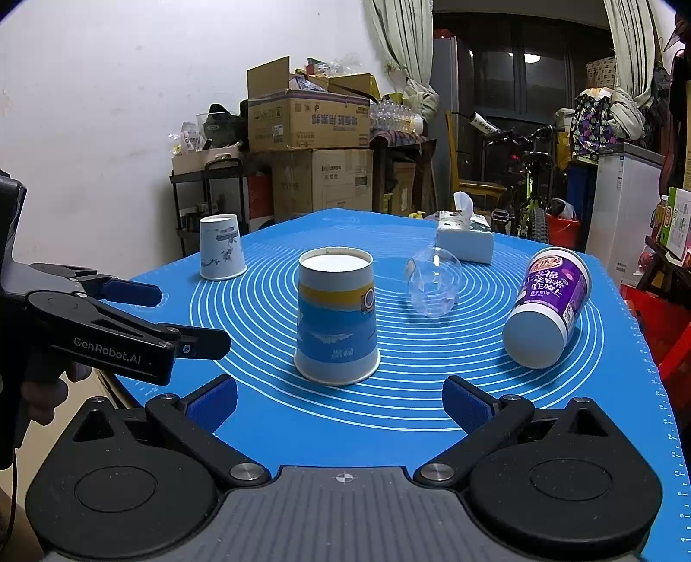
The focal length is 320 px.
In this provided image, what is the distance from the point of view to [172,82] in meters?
1.10

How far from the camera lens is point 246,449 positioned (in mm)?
177

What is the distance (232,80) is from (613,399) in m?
1.85

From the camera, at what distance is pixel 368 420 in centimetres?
20.0

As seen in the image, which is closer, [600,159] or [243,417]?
[243,417]

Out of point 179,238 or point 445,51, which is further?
point 445,51

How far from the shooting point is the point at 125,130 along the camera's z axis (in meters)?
1.03

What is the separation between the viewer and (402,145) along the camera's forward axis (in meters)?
1.47

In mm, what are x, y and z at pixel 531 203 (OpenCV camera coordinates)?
(717, -384, 1030)

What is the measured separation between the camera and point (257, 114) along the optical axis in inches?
41.77

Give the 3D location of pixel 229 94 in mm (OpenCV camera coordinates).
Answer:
(-578, -1073, 1327)

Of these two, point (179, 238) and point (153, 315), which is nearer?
point (153, 315)

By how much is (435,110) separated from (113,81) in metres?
1.83

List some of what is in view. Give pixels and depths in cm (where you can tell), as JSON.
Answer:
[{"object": "yellow band", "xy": [331, 296]}, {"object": "white tissue box", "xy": [465, 242], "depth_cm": 45.6}]

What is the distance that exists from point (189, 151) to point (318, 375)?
1243 mm

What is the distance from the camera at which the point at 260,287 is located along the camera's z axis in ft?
1.28

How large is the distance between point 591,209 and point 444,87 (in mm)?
1386

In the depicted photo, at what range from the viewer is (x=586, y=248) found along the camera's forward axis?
1.55m
